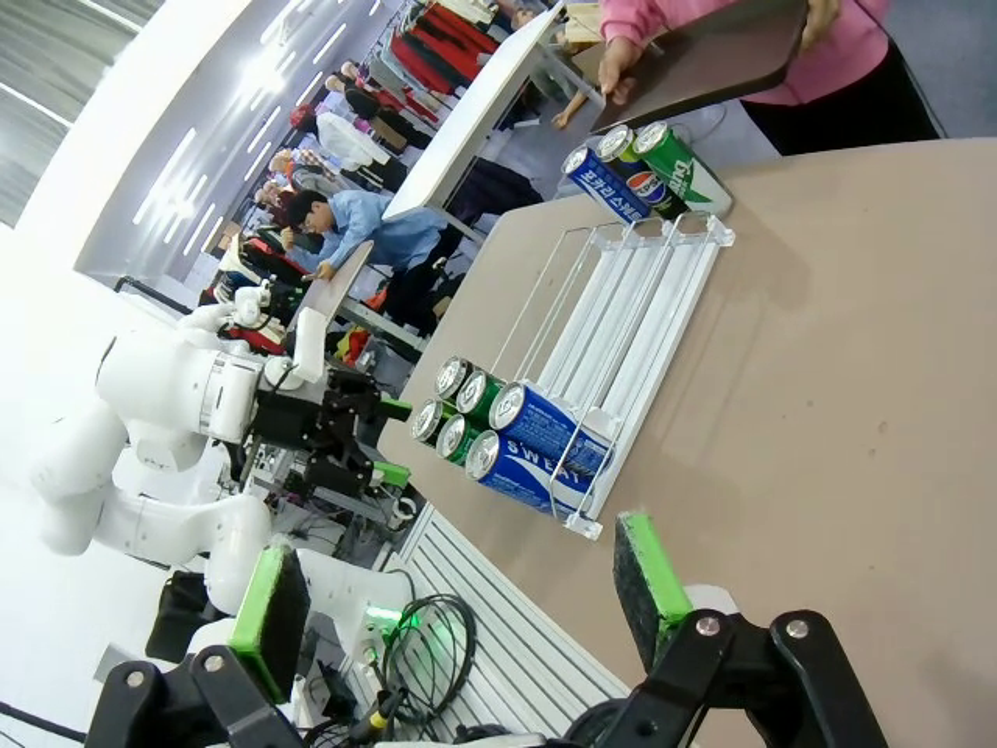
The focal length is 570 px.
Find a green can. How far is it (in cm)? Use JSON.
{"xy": [483, 388], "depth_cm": 61.2}
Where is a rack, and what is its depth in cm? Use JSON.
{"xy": [600, 351], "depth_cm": 70.2}
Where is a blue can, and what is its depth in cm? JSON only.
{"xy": [583, 164], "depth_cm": 71.2}
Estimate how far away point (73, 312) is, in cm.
318.1
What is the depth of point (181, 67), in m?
3.35
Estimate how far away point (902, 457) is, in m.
0.35
